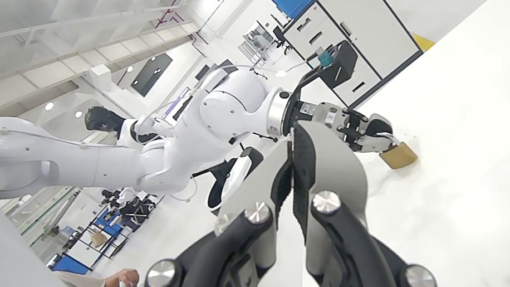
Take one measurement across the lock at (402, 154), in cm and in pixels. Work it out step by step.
Actual span ≈ 4.1 cm
Edges: (386, 163), (412, 150)
Apparent span = √((412 − 386)² + (163 − 150)²) = 29 px
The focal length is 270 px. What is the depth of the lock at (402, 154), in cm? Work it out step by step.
Distance from the camera = focal length × actual span ÷ apparent span = 270 × 4.1 ÷ 29 = 38.2 cm
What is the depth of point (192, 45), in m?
6.07
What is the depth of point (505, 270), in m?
0.21
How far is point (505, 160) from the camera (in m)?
0.27
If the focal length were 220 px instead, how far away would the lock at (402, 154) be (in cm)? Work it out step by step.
Distance from the camera = focal length × actual span ÷ apparent span = 220 × 4.1 ÷ 29 = 31.1 cm
